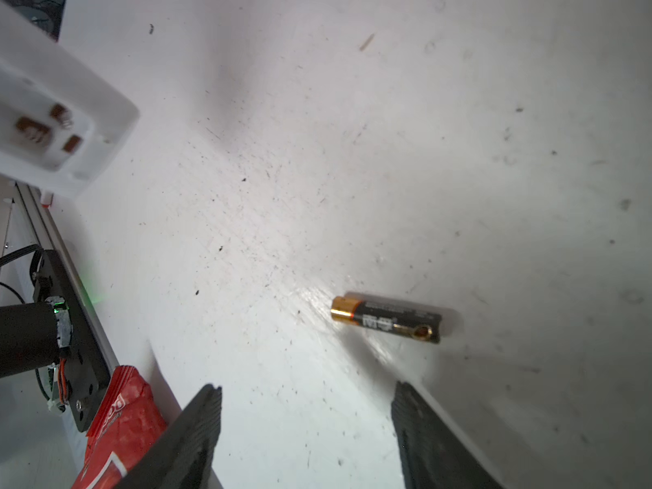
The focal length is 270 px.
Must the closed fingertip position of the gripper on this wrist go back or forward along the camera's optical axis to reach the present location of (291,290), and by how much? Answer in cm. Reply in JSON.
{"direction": "forward", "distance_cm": 4.6}

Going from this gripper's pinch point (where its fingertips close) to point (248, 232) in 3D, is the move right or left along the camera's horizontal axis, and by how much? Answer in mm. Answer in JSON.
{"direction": "left", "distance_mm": 37}

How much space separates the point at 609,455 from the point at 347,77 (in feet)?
0.50

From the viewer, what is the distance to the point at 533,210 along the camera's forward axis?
9.4cm

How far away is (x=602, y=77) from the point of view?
3.37 inches

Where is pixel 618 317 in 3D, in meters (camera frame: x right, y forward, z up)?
(0.083, 0.085, -0.019)

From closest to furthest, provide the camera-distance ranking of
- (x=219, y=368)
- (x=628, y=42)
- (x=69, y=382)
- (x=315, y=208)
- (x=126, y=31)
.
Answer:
1. (x=628, y=42)
2. (x=315, y=208)
3. (x=219, y=368)
4. (x=126, y=31)
5. (x=69, y=382)

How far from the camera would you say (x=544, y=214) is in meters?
0.09

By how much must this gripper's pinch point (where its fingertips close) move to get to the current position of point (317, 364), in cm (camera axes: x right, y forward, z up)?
(0.3, 3.9, -0.5)

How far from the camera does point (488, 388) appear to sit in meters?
0.10

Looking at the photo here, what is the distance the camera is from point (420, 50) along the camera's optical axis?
109mm

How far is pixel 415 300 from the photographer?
4.41 inches

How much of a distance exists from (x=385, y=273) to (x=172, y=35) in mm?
221

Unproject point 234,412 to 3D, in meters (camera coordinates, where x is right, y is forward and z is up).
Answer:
(-0.055, 0.161, -0.093)

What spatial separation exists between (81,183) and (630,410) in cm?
20.1

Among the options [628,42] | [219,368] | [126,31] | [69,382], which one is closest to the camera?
[628,42]

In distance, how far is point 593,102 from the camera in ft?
0.28

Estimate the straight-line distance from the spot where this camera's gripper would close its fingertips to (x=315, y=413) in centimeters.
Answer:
4.8

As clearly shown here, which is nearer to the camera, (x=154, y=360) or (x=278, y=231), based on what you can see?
(x=278, y=231)

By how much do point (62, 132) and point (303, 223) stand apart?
0.332ft

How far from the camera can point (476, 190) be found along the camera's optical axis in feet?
0.33

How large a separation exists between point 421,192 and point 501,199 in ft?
0.09

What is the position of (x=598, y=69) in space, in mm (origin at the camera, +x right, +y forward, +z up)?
(80, 86, 48)

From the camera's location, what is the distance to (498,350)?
0.325 feet

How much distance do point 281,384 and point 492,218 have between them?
0.12 meters

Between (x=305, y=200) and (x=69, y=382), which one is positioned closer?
(x=305, y=200)

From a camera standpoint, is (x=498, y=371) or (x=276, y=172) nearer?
(x=498, y=371)
